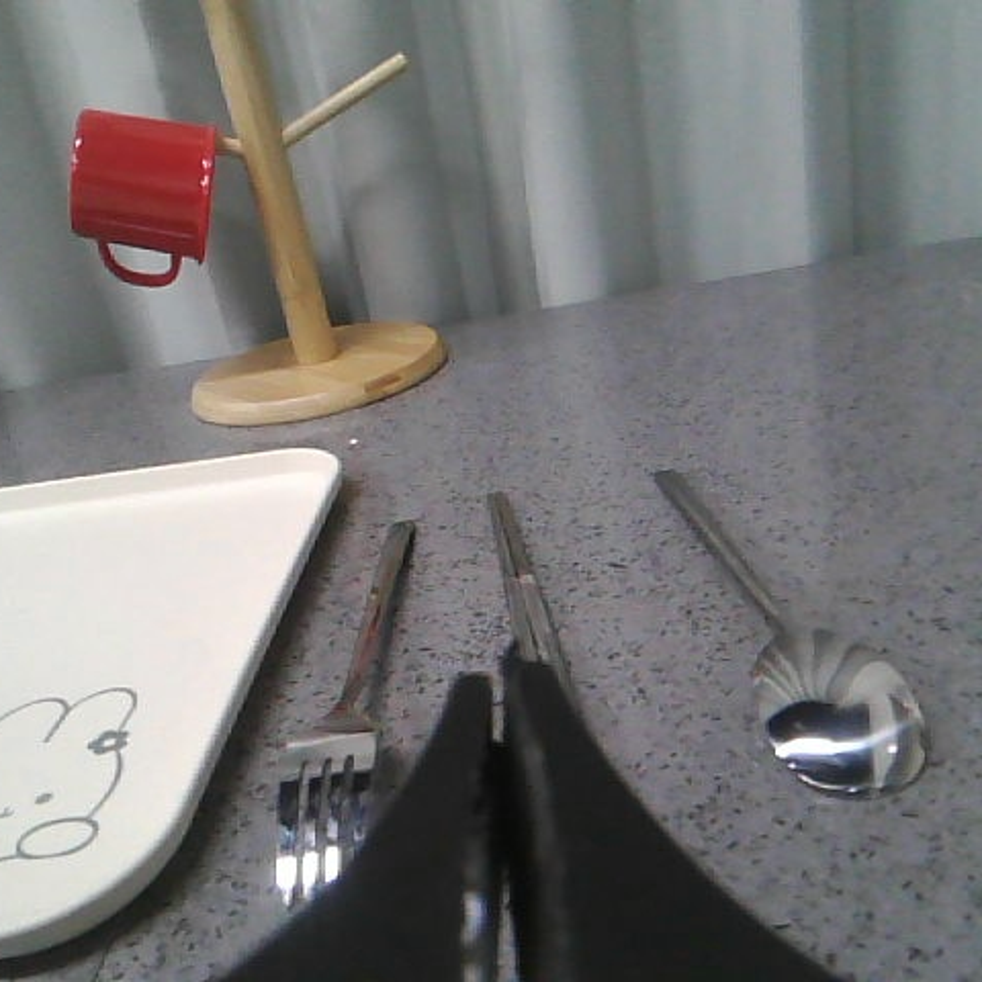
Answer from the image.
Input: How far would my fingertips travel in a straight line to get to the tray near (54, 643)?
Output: Straight-line range from the fingertips to the tray: 0.281 meters.
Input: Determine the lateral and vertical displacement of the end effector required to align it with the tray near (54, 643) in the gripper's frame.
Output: The alignment correction needed for the tray near (54, 643) in the gripper's frame is 0.154 meters to the left and 0.109 meters down.
